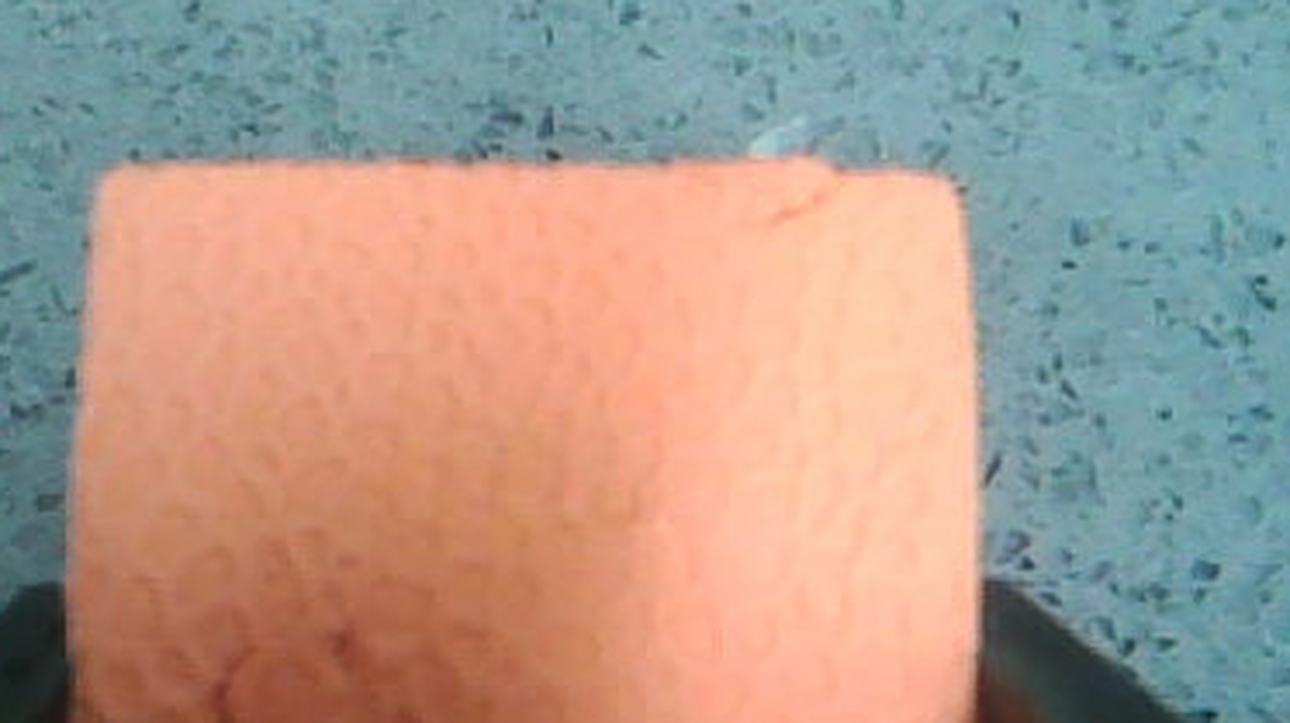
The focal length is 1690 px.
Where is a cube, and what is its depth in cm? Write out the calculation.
Location: (527, 627)
Edge pixels: (70, 648), (977, 648)
Apparent size = 977 - 70 = 907 px
Physical size ≈ 5.5 cm
Depth = focal length × physical size / apparent size = 1690 × 5.5 / 907 = 10.2 cm
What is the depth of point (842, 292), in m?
0.112
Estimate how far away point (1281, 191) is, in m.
0.182
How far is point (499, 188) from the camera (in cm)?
11.5
